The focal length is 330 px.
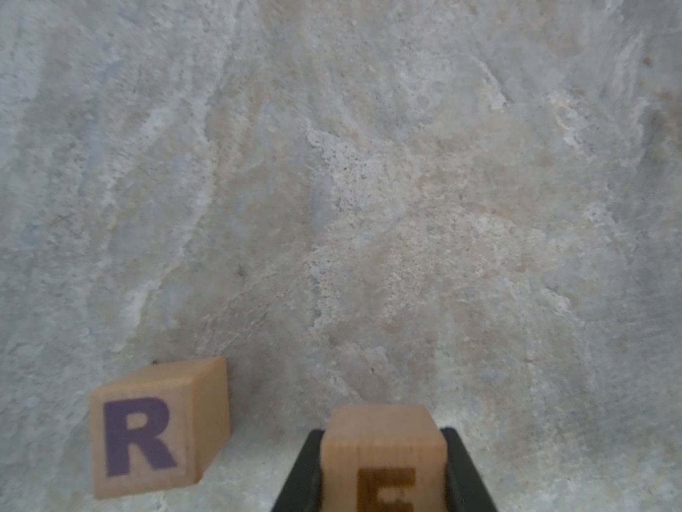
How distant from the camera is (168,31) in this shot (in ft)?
0.464

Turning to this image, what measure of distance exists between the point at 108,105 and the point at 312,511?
0.149m

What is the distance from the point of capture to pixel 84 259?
0.138 meters

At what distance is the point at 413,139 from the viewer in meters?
0.139

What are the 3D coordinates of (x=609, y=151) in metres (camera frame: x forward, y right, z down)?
(0.138, 0.124, -0.045)

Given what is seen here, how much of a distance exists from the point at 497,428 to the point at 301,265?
0.340ft

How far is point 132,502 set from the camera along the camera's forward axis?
13.4 centimetres

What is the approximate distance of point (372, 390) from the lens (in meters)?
0.135

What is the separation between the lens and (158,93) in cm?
14.0

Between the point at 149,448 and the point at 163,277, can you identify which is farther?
the point at 163,277

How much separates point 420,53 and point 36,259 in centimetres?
16.7

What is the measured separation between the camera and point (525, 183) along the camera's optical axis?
13.8cm

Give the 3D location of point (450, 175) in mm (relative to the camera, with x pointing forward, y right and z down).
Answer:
(138, 48, -33)

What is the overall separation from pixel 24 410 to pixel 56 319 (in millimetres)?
31

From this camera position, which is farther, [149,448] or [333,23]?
[333,23]

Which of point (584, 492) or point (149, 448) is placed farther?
point (584, 492)

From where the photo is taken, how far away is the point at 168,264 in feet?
0.452

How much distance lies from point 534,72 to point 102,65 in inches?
7.04

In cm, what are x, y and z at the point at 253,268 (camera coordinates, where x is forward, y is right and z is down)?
(13.7, -3.3, 0.5)

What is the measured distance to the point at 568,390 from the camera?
13.4cm

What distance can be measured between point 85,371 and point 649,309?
0.767 feet
